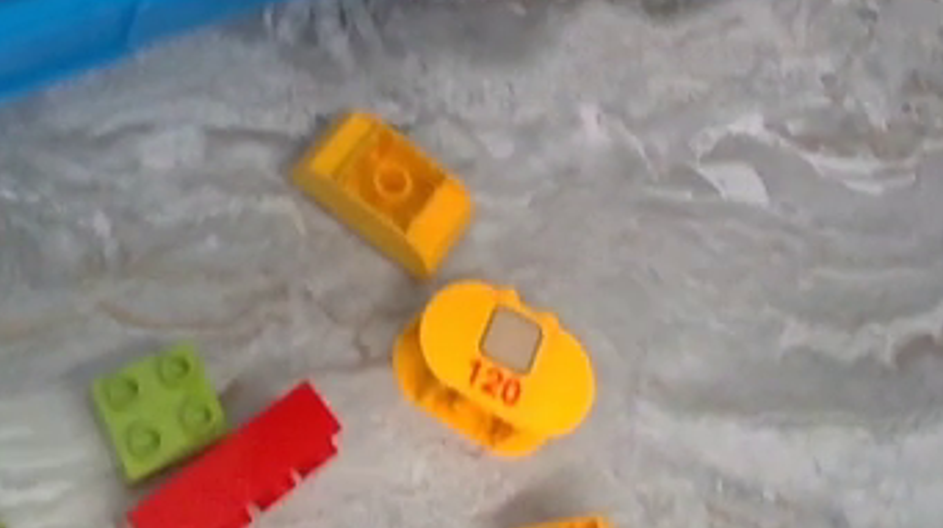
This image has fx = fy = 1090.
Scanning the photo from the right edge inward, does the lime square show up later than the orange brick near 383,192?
yes
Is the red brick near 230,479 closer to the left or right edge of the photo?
left
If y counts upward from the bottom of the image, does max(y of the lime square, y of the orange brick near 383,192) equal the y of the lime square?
no
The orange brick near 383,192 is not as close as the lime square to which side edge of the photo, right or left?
left
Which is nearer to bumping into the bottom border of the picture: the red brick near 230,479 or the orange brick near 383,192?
the red brick
